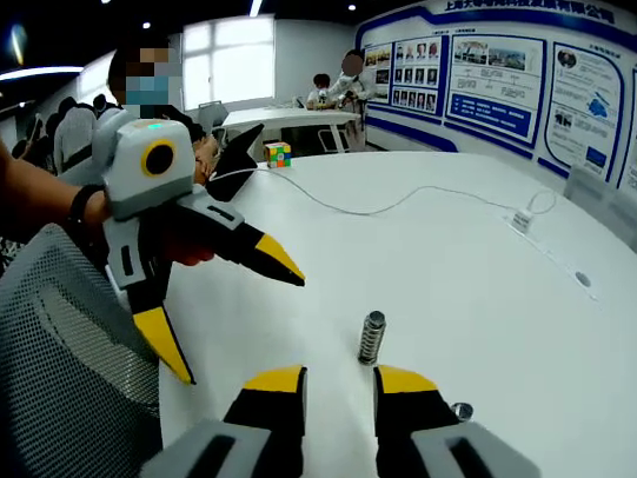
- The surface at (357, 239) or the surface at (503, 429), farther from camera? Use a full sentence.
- Between the surface at (503, 429) and the surface at (357, 239), the one that lies farther from the camera is the surface at (357, 239).
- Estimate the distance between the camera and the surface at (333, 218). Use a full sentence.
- The camera sees the surface at (333, 218) at a depth of 391 millimetres.
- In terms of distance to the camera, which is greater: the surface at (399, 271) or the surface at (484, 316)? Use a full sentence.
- Ranking the surface at (399, 271) and the surface at (484, 316) by depth, the farther comes out as the surface at (399, 271).
